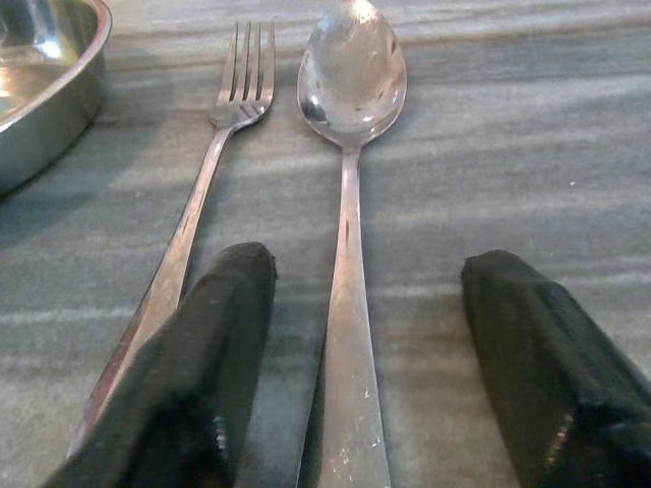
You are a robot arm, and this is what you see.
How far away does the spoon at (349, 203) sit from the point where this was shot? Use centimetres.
The range from the camera to the spoon at (349, 203) is 12.0 cm.

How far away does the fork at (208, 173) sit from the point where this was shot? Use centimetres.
The range from the camera to the fork at (208, 173) is 13.3 cm.

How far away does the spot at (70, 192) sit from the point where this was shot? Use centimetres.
The range from the camera to the spot at (70, 192) is 13.7 cm.

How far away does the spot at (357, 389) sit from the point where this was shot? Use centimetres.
The range from the camera to the spot at (357, 389) is 8.6 cm.

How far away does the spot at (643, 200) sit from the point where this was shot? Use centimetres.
The range from the camera to the spot at (643, 200) is 11.4 cm.

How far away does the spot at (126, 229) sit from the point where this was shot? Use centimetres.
The range from the camera to the spot at (126, 229) is 12.4 cm.

